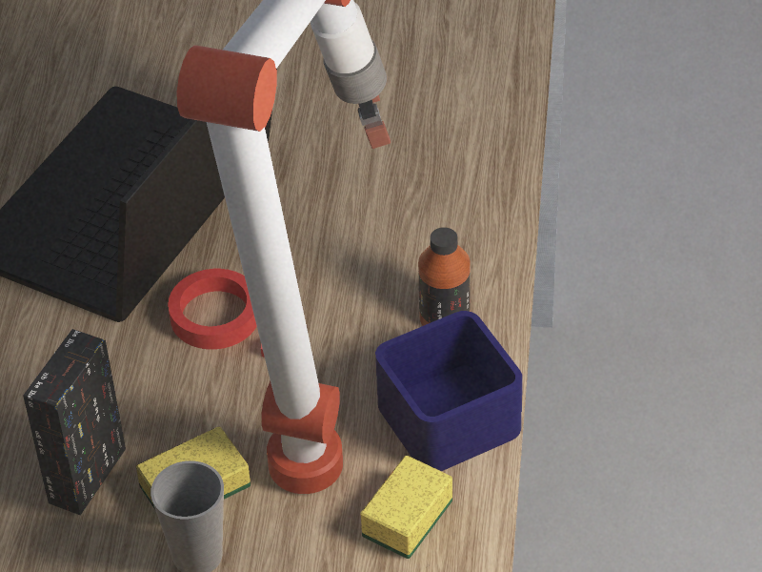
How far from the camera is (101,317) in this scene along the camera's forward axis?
243.9 centimetres

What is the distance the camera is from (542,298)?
359.6 centimetres

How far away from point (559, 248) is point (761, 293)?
14.21 inches

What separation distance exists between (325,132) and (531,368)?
3.448ft

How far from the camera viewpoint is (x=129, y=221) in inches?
90.47

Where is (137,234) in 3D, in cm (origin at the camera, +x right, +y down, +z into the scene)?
(-26.7, -5.7, 234.1)

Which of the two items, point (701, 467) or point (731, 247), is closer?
point (701, 467)

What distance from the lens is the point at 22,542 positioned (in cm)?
222.5

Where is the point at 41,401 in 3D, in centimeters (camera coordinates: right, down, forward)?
(-33.7, 11.5, 212.2)

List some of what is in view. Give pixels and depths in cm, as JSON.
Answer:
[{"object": "bottle", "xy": [443, 277], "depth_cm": 233.8}, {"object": "sponge", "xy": [407, 506], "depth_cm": 219.1}]

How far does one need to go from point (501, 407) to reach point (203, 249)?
0.46m

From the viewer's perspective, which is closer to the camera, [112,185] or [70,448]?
[70,448]

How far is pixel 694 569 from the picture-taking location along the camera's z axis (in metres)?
3.30

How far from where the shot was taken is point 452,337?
91.68 inches

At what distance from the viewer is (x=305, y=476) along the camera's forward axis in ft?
7.33

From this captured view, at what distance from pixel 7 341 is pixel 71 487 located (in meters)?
0.27

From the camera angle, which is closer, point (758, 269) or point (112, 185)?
point (112, 185)

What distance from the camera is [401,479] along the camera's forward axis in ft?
7.27
